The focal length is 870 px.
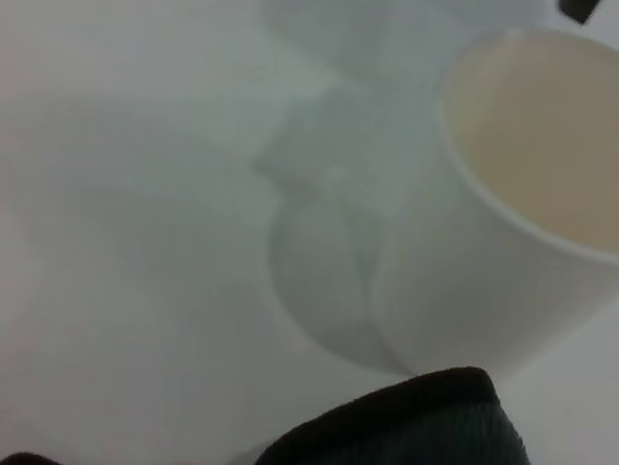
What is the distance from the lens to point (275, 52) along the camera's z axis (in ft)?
1.02

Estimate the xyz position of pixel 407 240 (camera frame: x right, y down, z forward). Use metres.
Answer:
(0.025, 0.002, 0.222)

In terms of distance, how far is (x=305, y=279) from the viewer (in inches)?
10.10

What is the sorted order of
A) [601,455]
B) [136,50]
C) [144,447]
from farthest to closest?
[136,50] → [601,455] → [144,447]

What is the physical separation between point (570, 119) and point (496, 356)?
6.4 cm

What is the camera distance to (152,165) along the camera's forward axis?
0.27m

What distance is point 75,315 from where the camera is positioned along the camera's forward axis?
0.756ft

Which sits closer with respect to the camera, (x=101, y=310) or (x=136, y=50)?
(x=101, y=310)

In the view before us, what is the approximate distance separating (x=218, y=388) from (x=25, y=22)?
14.1cm

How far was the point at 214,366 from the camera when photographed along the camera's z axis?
0.762 ft

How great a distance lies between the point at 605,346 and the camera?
27.2cm

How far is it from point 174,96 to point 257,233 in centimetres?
5.8

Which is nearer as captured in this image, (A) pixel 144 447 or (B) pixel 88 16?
(A) pixel 144 447

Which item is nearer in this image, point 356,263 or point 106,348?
point 106,348

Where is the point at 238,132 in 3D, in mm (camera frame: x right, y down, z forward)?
(-23, -32, 283)

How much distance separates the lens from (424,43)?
0.34 metres

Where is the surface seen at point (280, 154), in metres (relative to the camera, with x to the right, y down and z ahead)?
(-0.010, -0.025, 0.282)

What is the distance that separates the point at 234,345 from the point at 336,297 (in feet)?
0.12

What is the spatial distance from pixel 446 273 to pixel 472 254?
0.01 m

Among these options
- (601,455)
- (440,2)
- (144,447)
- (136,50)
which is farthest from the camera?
(440,2)

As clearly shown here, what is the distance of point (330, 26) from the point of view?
32.6cm

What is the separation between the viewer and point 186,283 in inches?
9.64

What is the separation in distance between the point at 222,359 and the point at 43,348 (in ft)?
0.15
